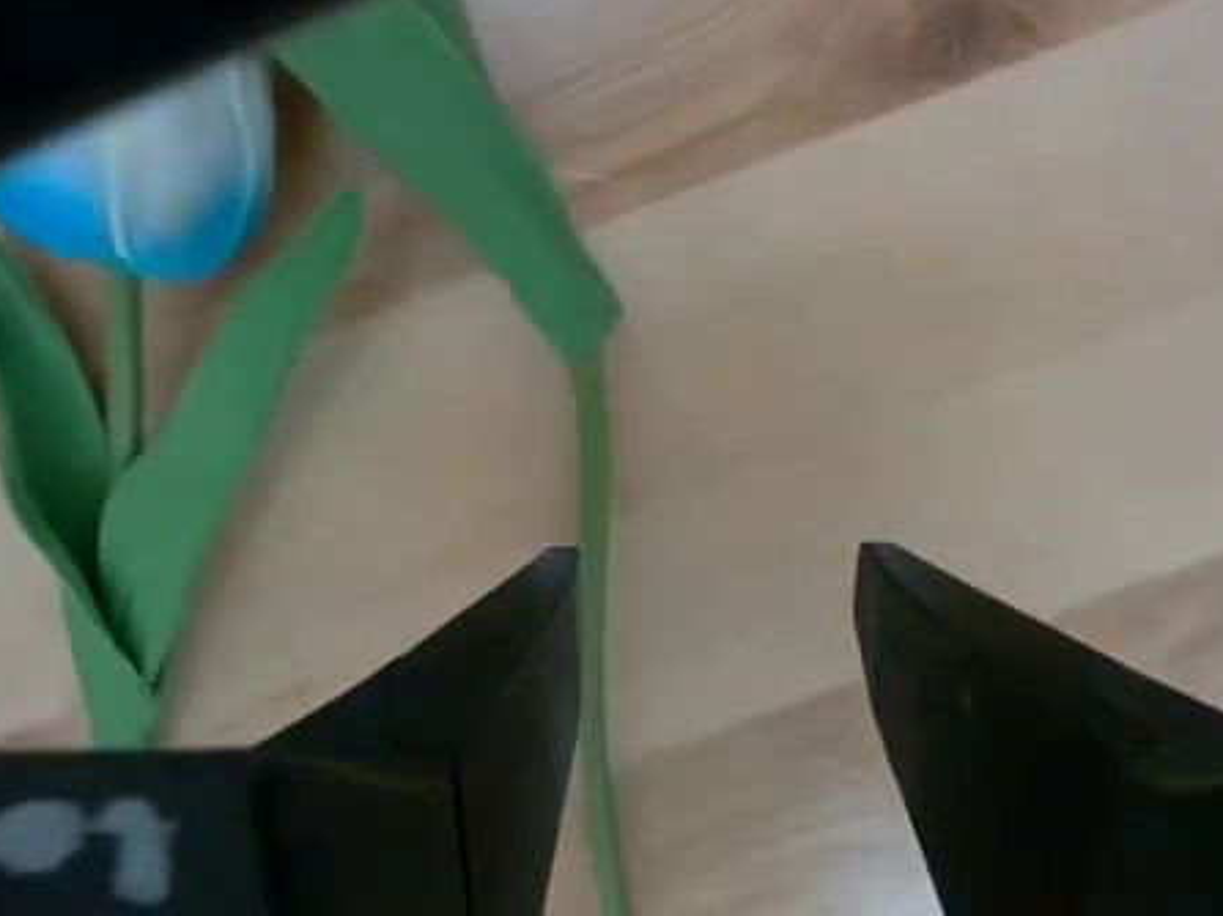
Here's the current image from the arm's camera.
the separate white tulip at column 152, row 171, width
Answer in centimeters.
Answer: 2.1 centimeters
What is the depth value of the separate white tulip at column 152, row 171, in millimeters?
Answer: 104 millimeters
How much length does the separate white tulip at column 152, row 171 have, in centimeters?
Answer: 3.0 centimeters
